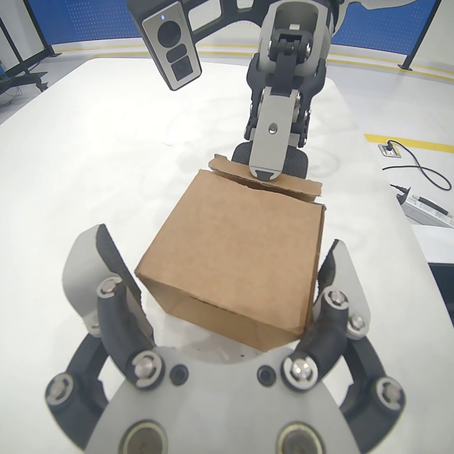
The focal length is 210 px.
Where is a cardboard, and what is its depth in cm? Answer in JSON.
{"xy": [230, 264], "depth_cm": 9.8}
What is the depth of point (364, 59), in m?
2.321
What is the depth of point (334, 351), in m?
0.065
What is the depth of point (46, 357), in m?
0.136
